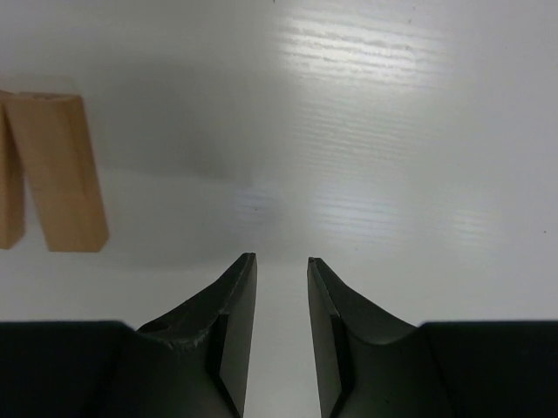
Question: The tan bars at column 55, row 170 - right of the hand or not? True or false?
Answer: false

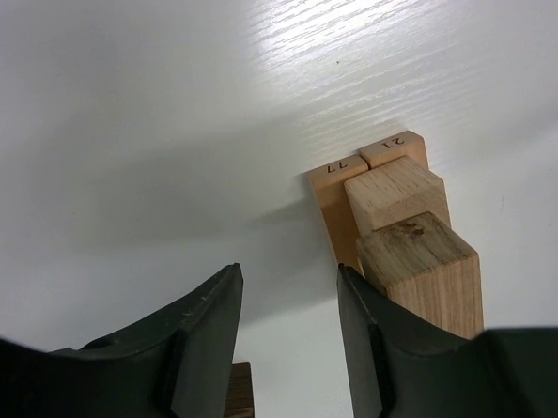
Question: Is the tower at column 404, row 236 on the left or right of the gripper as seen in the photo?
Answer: right

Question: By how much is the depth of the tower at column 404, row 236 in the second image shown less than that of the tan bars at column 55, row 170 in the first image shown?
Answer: 3.1 centimetres

